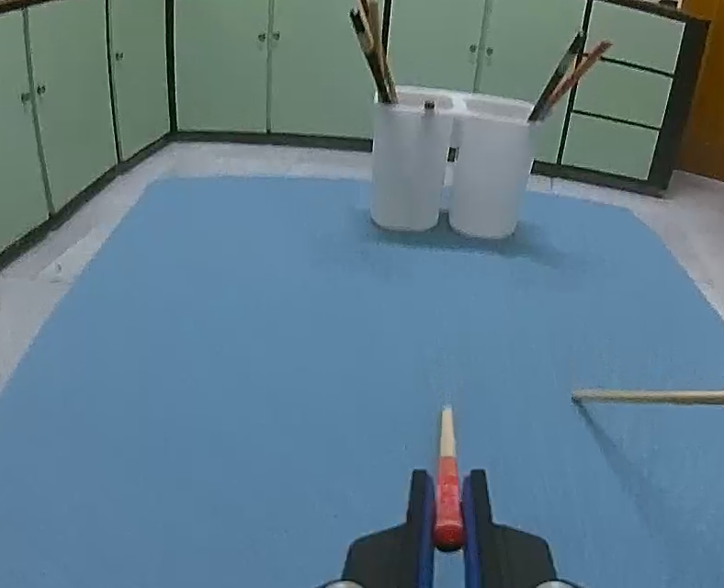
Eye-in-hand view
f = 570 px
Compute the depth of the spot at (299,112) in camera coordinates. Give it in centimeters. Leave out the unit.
225.1
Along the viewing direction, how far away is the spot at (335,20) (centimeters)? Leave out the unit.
201.0
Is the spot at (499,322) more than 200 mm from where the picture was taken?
Yes.
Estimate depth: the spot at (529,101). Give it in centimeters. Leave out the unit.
200.4
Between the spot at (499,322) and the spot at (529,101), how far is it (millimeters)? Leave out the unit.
1841
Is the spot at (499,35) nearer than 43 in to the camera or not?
No.
